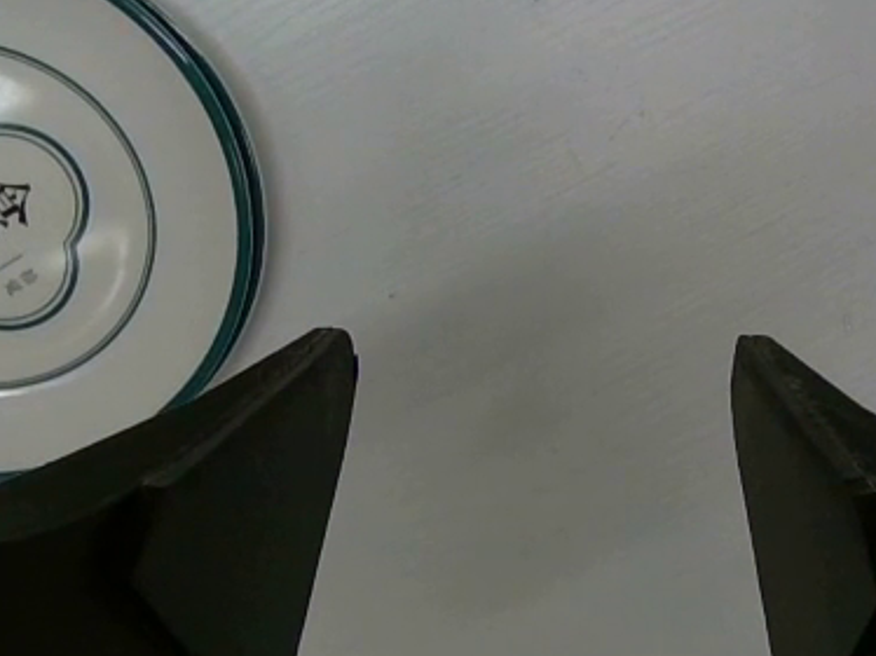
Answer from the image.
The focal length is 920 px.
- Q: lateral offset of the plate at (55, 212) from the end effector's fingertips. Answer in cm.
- 16.9 cm to the left.
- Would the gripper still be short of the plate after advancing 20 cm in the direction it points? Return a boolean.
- False
